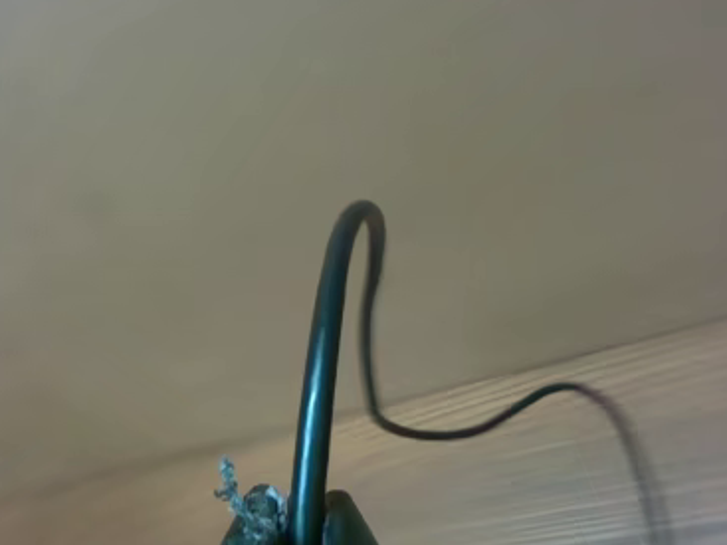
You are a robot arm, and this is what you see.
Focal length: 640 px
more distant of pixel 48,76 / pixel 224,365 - Pixel 224,365
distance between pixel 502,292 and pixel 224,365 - 0.258 m
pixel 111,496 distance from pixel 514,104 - 0.559 m
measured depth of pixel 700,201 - 0.494 m
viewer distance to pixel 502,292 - 0.543 m
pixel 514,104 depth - 0.445 m
